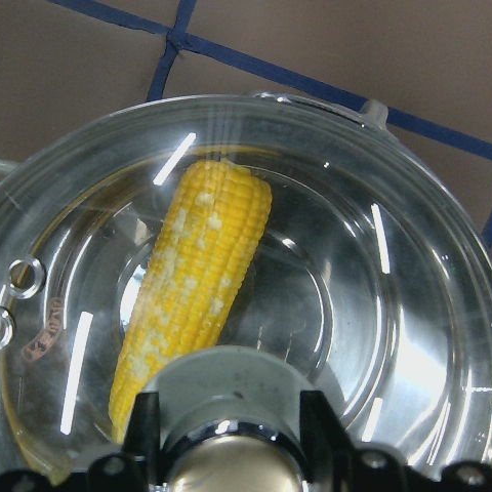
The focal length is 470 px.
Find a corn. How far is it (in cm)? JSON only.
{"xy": [197, 276], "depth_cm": 23.1}
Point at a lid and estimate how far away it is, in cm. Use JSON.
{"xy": [357, 306], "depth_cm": 27.6}
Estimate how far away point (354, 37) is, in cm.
30.4
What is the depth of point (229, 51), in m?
0.307
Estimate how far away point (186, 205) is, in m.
0.228
